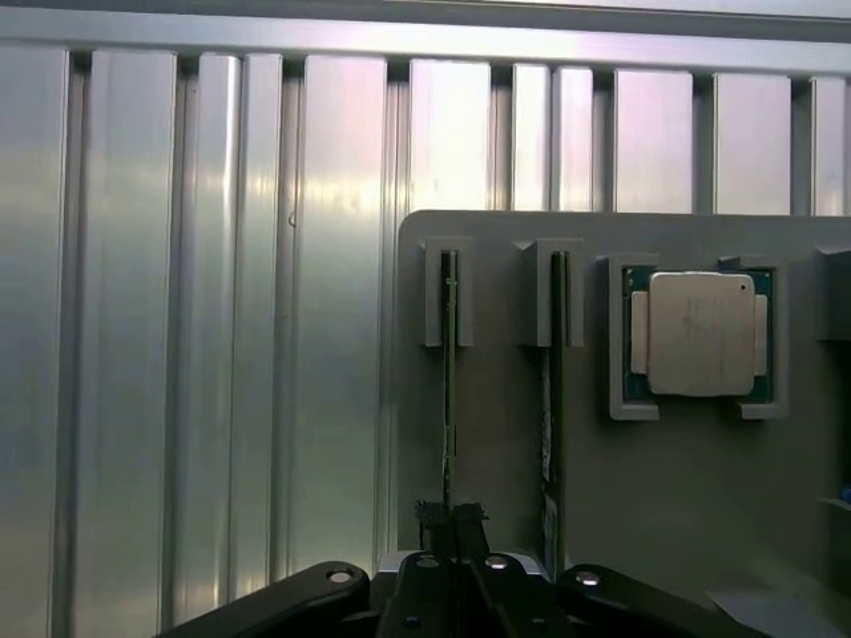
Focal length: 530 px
pixel of the square silver processor ... (700, 335)
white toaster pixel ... White toaster not found
